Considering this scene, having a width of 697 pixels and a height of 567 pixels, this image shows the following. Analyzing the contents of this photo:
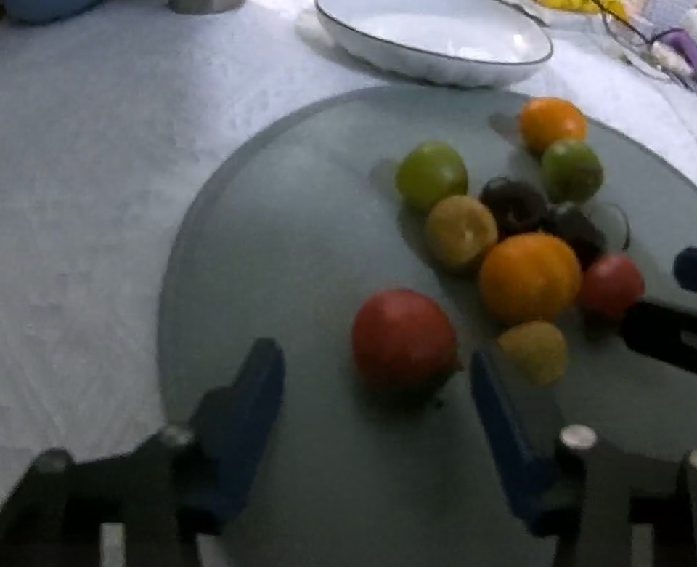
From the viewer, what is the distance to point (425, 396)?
0.13m

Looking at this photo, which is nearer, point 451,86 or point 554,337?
point 554,337

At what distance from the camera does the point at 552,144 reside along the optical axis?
18.5cm

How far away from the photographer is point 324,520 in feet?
0.35

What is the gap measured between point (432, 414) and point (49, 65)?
0.31 m

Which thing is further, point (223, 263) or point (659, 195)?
point (659, 195)

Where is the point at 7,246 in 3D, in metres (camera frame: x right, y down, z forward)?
(-0.141, -0.011, 0.143)

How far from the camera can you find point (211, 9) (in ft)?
0.97

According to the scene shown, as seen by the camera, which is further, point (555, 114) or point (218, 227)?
point (555, 114)

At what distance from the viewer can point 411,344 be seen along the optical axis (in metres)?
0.11

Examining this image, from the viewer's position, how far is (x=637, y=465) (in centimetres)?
6.7

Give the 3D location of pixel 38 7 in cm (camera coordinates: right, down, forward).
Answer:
(-26.5, -21.8, 24.8)

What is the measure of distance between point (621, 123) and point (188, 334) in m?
0.31

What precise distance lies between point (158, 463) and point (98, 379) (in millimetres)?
67

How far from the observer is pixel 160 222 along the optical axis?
16.2 centimetres

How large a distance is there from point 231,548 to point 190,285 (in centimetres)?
8.6

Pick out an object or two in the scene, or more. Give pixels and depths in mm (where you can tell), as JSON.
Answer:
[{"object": "large orange fruit", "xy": [528, 278], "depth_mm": 130}, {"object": "empty white bowl", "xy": [435, 30], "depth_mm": 302}, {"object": "red tomato", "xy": [403, 339], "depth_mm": 114}, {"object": "round grey glass disc", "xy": [306, 499]}]

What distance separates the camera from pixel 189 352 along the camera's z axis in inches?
5.16
